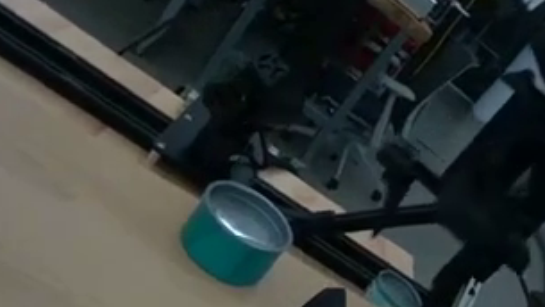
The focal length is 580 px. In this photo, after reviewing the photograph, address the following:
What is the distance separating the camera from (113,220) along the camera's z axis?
0.364 meters

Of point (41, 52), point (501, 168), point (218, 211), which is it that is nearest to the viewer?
point (218, 211)

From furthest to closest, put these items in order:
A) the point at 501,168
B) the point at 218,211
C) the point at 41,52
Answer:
the point at 41,52 > the point at 501,168 > the point at 218,211

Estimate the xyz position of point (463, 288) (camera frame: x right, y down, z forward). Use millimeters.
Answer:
(201, 142, 580)

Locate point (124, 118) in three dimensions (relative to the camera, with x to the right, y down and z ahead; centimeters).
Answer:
(-16.9, -3.8, 74.2)

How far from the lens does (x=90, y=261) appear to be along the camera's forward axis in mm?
328

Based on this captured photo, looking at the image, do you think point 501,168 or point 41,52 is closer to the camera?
point 501,168

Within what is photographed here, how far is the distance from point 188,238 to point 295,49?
1.065 feet

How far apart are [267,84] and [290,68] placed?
31mm

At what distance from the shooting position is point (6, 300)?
28.0cm

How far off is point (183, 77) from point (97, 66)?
2265 mm

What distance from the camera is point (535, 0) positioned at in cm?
49.5

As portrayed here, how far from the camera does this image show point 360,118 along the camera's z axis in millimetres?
3241

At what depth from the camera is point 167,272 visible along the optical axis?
35.3 centimetres

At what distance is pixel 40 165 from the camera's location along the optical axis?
36.9cm

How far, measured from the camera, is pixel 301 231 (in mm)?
786

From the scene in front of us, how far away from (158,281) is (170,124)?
384mm

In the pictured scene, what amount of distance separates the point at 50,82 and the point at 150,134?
12.7cm

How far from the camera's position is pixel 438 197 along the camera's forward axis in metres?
0.532

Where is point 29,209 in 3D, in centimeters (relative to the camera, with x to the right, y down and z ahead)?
(-12.6, 3.1, 33.6)

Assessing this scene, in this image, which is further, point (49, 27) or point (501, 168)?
point (49, 27)

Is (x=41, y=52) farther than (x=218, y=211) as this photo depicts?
Yes

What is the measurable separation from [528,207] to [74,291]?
1.220ft
